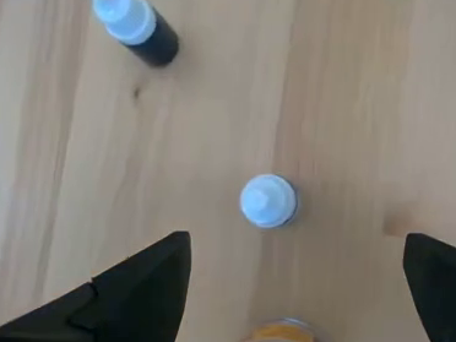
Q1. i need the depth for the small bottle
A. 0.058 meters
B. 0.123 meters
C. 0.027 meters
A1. B. 0.123 meters

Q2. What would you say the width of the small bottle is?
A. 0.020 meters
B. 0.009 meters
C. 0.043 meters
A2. A. 0.020 meters

